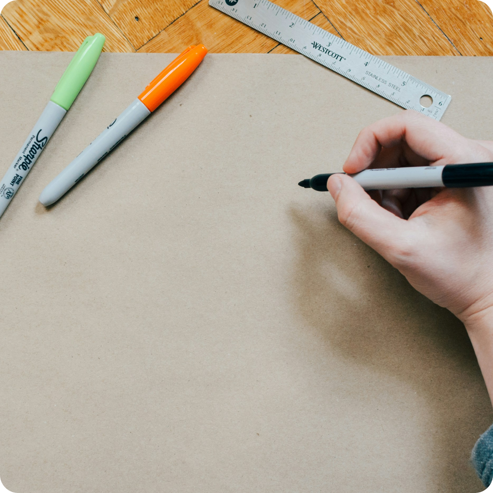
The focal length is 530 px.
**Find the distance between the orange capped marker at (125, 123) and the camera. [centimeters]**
about 31.7cm

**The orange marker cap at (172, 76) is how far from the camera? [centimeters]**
about 31.8cm

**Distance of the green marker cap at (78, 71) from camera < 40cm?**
yes

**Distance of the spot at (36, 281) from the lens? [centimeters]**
about 31.8cm

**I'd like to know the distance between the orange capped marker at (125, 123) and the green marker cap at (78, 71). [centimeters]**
about 4.3cm

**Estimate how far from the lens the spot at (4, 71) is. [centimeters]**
about 32.2cm

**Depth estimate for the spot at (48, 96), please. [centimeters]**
about 32.4cm

